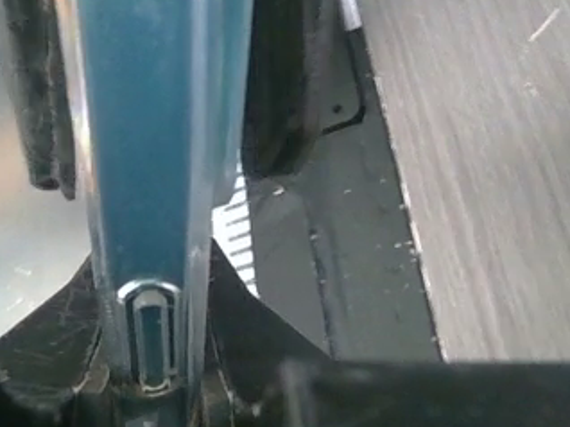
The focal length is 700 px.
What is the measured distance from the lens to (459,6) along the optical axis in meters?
0.446

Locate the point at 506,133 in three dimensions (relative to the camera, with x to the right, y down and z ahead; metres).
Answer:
(0.121, -0.045, 0.410)

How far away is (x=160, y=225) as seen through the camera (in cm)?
7.0

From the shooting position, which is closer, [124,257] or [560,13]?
[124,257]

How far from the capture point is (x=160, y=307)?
79 millimetres

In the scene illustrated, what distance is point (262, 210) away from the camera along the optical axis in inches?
18.21

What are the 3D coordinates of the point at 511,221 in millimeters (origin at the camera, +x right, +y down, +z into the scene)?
(118, 3, 394)

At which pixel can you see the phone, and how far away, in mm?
[146, 56], 56 mm

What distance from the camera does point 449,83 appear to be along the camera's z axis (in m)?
0.434

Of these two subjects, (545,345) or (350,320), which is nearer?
(545,345)

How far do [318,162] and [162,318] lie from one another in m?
0.380

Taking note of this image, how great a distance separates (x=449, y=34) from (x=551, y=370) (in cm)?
43.2

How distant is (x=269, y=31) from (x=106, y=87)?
3.0 centimetres

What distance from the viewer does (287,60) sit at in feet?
0.275

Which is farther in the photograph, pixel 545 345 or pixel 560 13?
pixel 560 13

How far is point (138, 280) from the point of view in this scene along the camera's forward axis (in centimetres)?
7.6

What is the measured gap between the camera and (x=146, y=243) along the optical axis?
0.235ft

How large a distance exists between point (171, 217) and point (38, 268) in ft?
1.679
